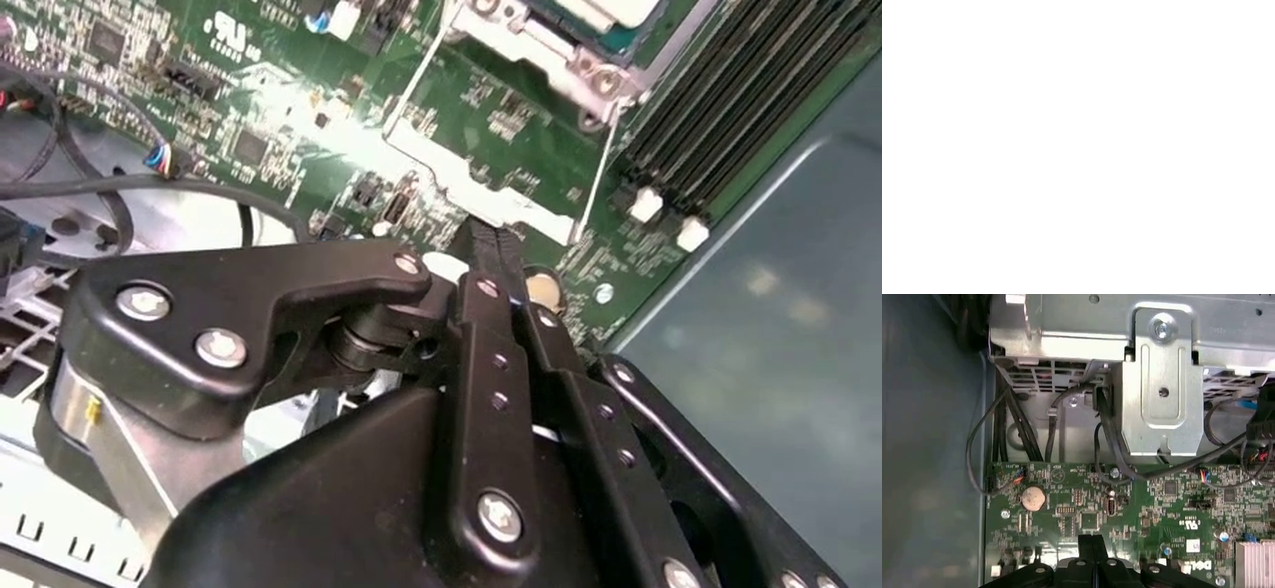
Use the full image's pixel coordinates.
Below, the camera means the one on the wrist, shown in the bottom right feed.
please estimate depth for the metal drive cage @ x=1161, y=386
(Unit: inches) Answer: 5.4 inches.
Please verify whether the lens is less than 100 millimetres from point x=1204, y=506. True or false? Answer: False.
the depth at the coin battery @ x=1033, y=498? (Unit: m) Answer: 0.204 metres.
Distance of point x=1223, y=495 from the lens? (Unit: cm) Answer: 22.5 centimetres.
